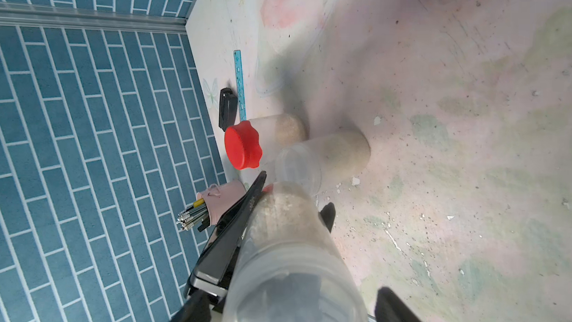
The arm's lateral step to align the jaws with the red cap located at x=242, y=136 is 68 mm left.
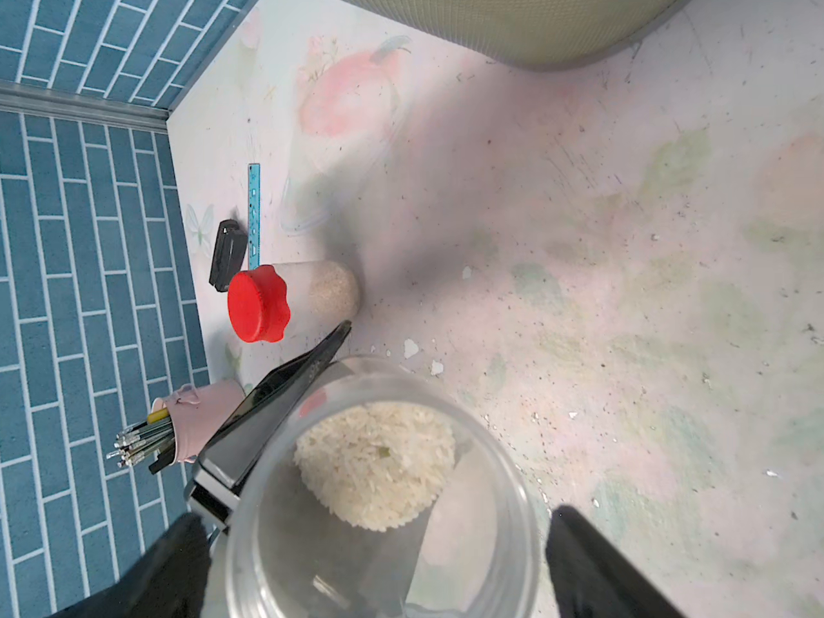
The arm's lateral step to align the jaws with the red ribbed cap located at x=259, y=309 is 102 mm left.
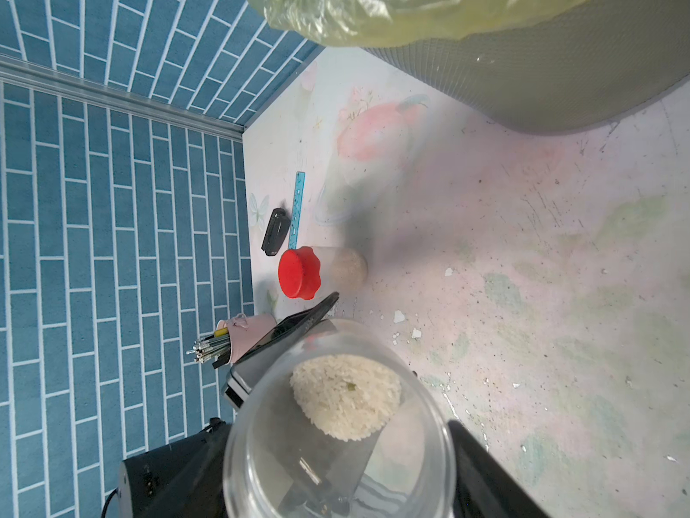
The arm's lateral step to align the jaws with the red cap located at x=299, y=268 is 48 mm left.
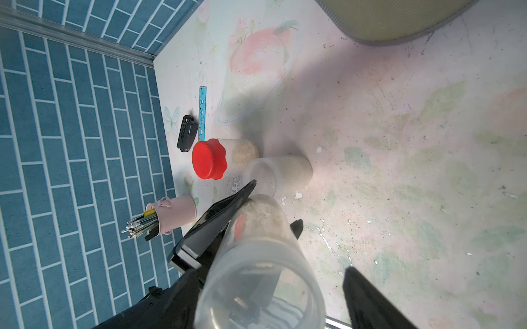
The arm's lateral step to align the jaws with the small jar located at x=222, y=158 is 80 mm left.
